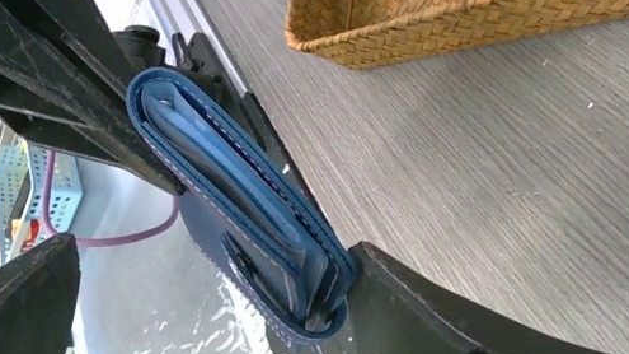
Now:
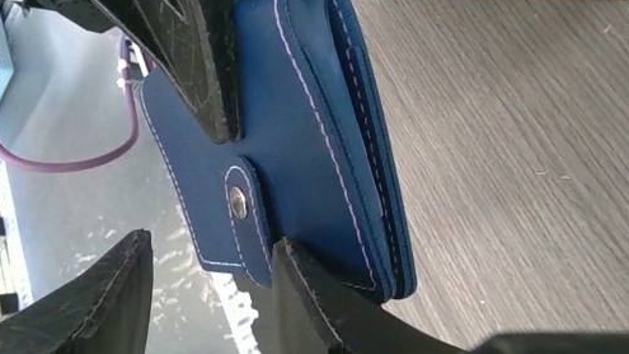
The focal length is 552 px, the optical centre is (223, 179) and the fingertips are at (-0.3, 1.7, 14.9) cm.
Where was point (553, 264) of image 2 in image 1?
[541, 275]
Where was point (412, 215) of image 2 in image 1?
[415, 254]
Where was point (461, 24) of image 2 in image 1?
[432, 82]
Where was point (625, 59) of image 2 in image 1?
[564, 83]
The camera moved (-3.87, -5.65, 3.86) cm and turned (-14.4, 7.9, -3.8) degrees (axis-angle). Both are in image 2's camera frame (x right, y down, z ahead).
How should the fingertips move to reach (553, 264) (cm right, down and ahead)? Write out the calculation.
In image 1: (541, 275)
Lens distortion: small
With the camera's turn undone = (541, 275) rotated by (14.4, -7.9, 3.8) degrees = (441, 150)
Shift in y = 150 − 264 = -114 px
Pixels from centre = 150 − 179 = -29 px
Depth = (focal length × move down − pixels from centre × move ahead) / shift = (552 × (-5.65) − (-29) × 3.86) / (-114) = (-3118.8 − (-111.94)) / (-114) = -3006.86 / (-114) = 26.4 cm
Right of the camera ≈ 16.0 cm
Down from the camera ≈ 4.1 cm
Offset = (right, down, depth) − fingertips = (16.0, 4.1, 26.4) − (-0.3, 1.7, 14.9) = (16.3, 2.4, 11.5) cm
Between the fingers? no
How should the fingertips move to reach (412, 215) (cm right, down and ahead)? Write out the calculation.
In image 1: (415, 254)
Lens distortion: small
With the camera's turn undone = (415, 254) rotated by (14.4, -7.9, 3.8) degrees = (332, 124)
Shift in y = 124 − 215 = -91 px
Pixels from centre = 124 − 179 = -55 px
Depth = (focal length × move down − pixels from centre × move ahead) / shift = (552 × (-5.65) − (-55) × 3.86) / (-91) = (-3118.8 − (-212.3)) / (-91) = -2906.5 / (-91) = 31.9 cm
Right of the camera = (x − centre x) × depth / focal length = (412 − 223) × 31.9 / 552 = 10.9 cm
Down from the camera = (y − centre y) × depth / focal length = (215 − 179) × 31.9 / 552 = 2.1 cm
Offset = (right, down, depth) − fingertips = (10.9, 2.1, 31.9) − (-0.3, 1.7, 14.9) = (11.2, 0.4, 17.0) cm
Between the fingers? no
